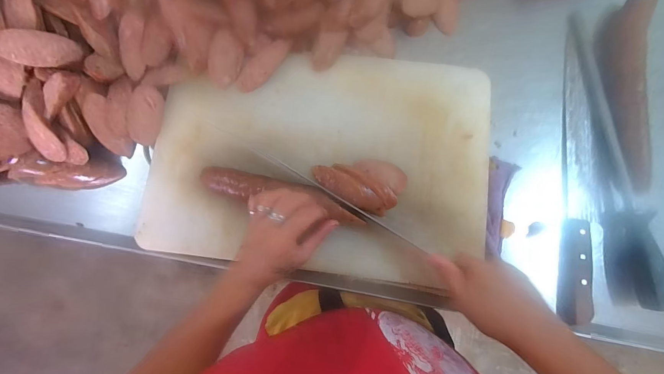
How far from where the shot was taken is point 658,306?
376 millimetres

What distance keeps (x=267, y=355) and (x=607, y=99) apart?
0.54m

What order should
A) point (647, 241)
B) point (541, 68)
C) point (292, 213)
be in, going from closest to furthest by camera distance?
point (292, 213) → point (647, 241) → point (541, 68)

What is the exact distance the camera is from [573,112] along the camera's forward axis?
0.44 meters

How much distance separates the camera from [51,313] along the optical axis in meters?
1.21

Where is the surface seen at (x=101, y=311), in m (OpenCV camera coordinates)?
(-0.920, 0.498, 1.217)

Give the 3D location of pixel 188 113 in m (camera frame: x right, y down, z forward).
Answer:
(-0.196, -0.101, 0.416)

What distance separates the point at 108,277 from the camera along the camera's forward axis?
4.028 ft

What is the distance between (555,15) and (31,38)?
704mm

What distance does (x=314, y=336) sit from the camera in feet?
0.79

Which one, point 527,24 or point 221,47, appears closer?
point 221,47

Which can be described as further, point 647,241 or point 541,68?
point 541,68

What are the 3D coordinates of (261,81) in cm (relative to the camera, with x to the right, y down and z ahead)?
(-9.8, -14.7, 42.4)

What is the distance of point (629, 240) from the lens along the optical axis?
393 millimetres

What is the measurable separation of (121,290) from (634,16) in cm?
163.1

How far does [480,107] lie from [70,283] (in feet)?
5.17

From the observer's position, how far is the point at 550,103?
44.3 centimetres

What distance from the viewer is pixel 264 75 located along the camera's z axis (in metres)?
0.42

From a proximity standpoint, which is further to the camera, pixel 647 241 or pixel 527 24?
pixel 527 24

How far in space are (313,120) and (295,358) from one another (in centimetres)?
28.7

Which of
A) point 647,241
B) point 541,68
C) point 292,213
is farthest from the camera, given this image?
point 541,68

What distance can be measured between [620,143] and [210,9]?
575 millimetres

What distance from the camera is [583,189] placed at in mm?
424
